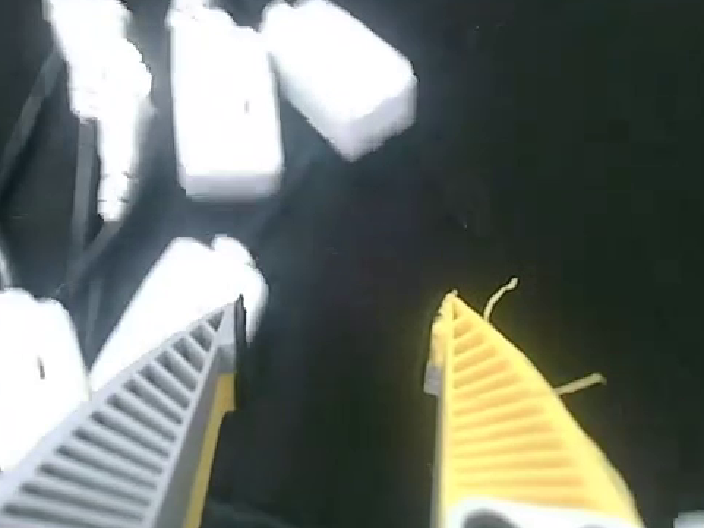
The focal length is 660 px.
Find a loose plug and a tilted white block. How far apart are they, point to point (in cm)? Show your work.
Loose plug: pixel (94, 62), depth ≈ 21.3 cm
Tilted white block: pixel (340, 78), depth ≈ 21.3 cm
Gap across the image ≈ 7.8 cm
Depth gap = 21.3 − 21.3 = 0.0 cm
Straight-line distance = √(gap across the image² + depth gap²) = √(7.8² + 0.0²) = 7.8 cm
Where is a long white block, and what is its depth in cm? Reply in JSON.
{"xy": [226, 106], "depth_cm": 20.7}
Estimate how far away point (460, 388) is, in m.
0.105
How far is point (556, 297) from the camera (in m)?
0.214
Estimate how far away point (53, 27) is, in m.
0.238
